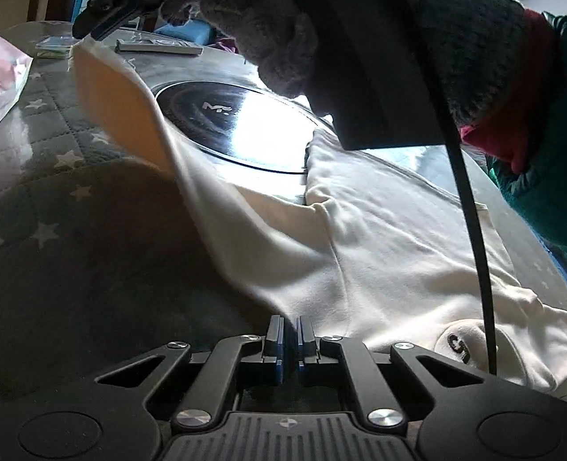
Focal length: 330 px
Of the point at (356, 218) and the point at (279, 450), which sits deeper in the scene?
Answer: the point at (356, 218)
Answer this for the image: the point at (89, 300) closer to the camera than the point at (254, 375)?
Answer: nope
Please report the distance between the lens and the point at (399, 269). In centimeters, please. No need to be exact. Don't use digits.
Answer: twenty-five centimetres
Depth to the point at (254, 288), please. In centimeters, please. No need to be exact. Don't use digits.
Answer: eighteen centimetres
